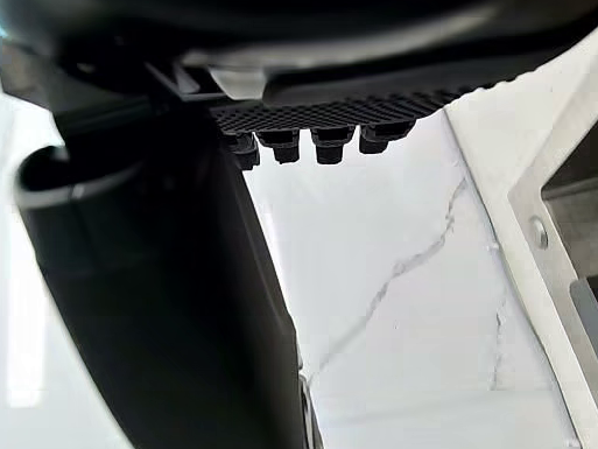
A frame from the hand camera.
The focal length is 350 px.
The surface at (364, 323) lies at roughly 17.1 inches from the camera.
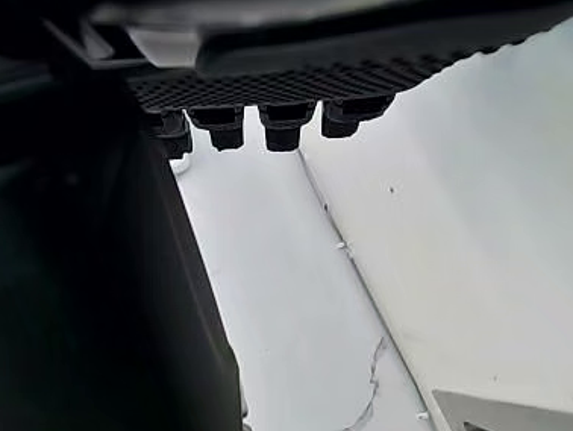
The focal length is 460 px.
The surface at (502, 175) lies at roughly 6.1 inches from the camera.
